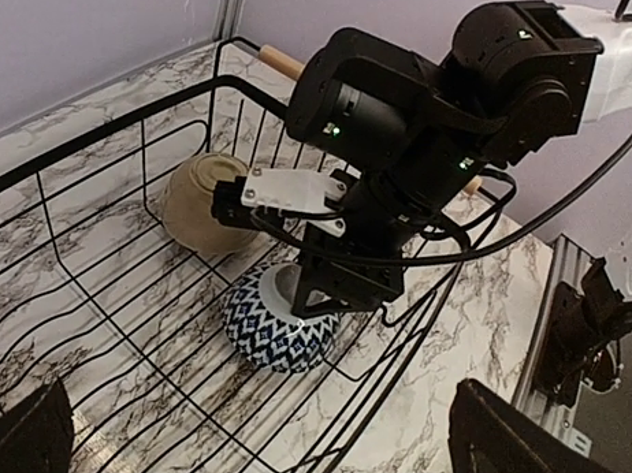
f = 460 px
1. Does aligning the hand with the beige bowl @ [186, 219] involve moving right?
No
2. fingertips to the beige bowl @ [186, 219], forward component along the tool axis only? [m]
0.337 m.
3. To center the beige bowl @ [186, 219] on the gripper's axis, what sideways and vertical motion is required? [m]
Left: 0.071 m, then down: 0.146 m.
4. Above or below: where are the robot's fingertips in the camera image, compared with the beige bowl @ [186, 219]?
Below.
